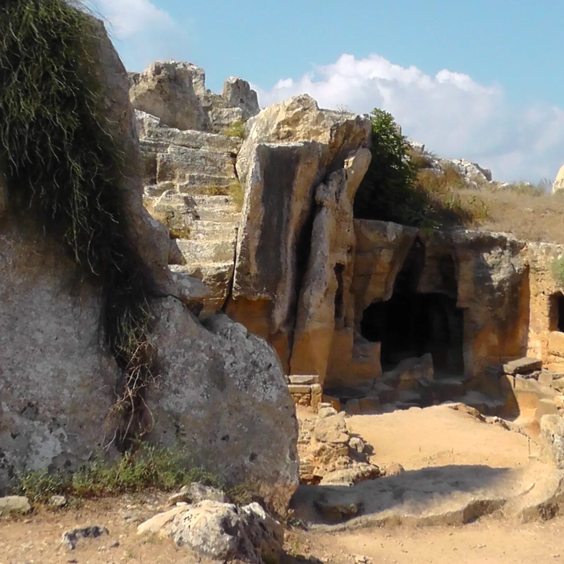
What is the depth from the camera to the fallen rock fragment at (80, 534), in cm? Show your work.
Edge pixels: (61, 545), (104, 526)
True span parallel to the image plane ≈ 20.6 cm
Span in pixels = sqrt((104 - 61)^2 + (545 - 526)^2) = 47 px
Focal length ≈ 710 px
Depth = focal length * true span / span in pixels = 710 * 20.6 / 47 = 311.2 cm
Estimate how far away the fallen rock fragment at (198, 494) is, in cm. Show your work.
Edge pixels: (168, 501), (228, 498)
True span parallel to the image plane ≈ 32.9 cm
Span in pixels = sqrt((228 - 168)^2 + (501 - 498)^2) = 60 px
Depth = focal length * true span / span in pixels = 710 * 32.9 / 60 = 389.3 cm
